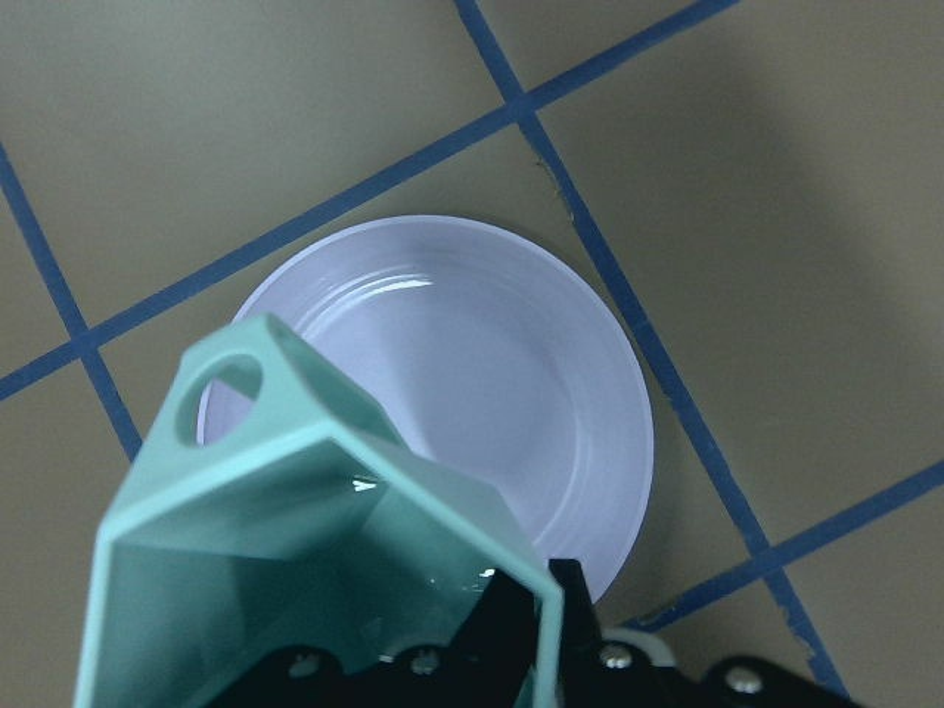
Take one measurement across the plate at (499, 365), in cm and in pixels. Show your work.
Physical span ≈ 17.4 cm
Edges: (331, 237), (649, 486)
Span in the image = √((649 − 331)² + (486 − 237)²) = 404 px
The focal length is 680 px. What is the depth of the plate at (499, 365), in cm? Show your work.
Depth = focal length × physical span / span in the image = 680 × 17.4 / 404 = 29.3 cm
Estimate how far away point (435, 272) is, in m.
0.311
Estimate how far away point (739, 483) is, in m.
0.312
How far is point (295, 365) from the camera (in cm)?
14.0
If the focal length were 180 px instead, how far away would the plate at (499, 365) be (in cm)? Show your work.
Depth = focal length × physical span / span in the image = 180 × 17.4 / 404 = 7.8 cm
